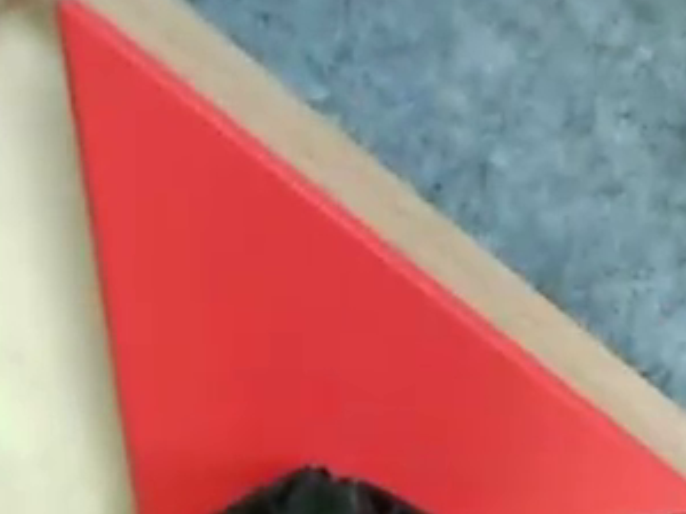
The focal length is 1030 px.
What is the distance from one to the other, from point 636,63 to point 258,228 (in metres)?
0.056

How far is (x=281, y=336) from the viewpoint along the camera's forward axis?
0.119 m

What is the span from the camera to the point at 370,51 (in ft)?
0.444

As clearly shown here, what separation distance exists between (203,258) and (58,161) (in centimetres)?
2.7

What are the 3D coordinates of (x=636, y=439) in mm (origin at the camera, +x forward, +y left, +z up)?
(123, -36, -22)

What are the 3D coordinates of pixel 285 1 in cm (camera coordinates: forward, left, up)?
(13.5, 0.7, 3.3)

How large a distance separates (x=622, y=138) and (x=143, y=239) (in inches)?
2.49

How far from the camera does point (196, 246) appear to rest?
11.9cm

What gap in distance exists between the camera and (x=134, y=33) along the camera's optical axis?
0.127 metres

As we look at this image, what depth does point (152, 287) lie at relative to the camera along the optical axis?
119mm

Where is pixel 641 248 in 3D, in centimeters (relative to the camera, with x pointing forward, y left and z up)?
(13.5, -4.0, 0.1)

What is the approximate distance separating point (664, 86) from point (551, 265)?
2.8 cm

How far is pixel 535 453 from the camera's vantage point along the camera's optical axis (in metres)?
0.120

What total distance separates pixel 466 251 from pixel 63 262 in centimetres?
5.1

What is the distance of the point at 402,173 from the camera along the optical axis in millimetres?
135

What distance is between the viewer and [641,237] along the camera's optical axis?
0.444 feet

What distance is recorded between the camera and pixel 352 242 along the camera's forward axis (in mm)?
118
